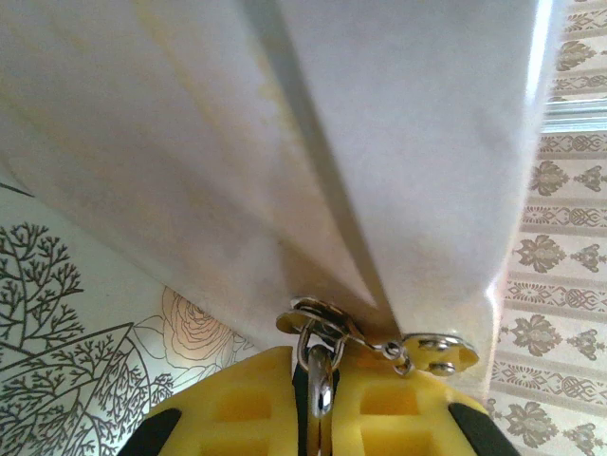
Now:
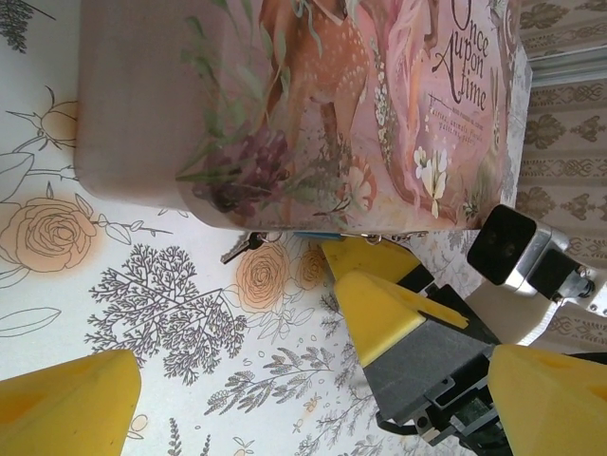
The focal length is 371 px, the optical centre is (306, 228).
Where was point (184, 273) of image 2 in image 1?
[52, 286]
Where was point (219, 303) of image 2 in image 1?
[125, 352]
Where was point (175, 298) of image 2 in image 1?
[24, 343]
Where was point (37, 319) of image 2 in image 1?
out of view
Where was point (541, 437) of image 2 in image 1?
on the gripper
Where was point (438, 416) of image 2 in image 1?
out of view
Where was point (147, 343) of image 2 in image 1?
out of view
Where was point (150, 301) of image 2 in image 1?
out of view
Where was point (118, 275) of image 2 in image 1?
out of view
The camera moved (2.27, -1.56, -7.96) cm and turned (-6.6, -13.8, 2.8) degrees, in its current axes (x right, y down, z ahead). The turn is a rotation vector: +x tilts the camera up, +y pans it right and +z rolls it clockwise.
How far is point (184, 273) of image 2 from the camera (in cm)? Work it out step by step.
Same point in image 1: (52, 286)
Lens distortion: small
Without the rotation = (52, 286) rotated by (6.6, 13.8, -2.8) degrees = (170, 247)
Disparity in y = 247 - 273 = -26 px
Pixels from centre = 247 - 228 = 19 px
Depth = (focal length · move down - pixels from centre · move ahead) / disparity = (371 · (-1.56) - 19 · (-7.96)) / (-26) = (-578.76 - (-151.24)) / (-26) = -427.52 / (-26) = 16.4 cm
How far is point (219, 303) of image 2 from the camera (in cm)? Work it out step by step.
Same point in image 1: (125, 352)
Lens distortion: small
Without the rotation = (125, 352) rotated by (6.6, 13.8, -2.8) degrees = (234, 304)
Disparity in x = 234 - 219 = 15 px
Pixels from centre = 234 - 306 = -72 px
Depth = (focal length · move right - pixels from centre · move ahead) / disparity = (371 · 2.27 - (-72) · (-7.96)) / 15 = (842.17 - 573.12) / 15 = 269.05 / 15 = 17.9 cm
